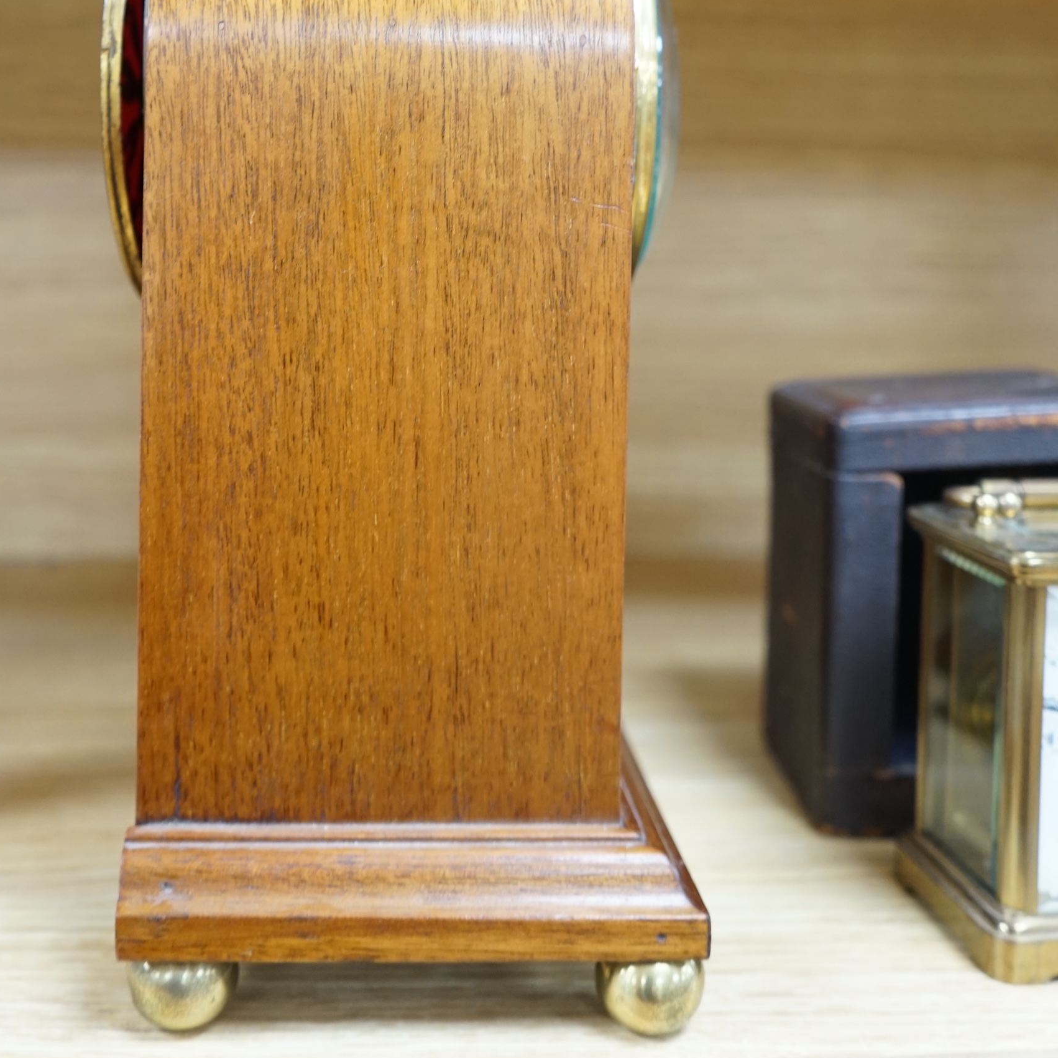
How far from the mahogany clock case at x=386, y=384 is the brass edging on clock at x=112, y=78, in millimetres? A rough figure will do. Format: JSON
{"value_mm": 89}
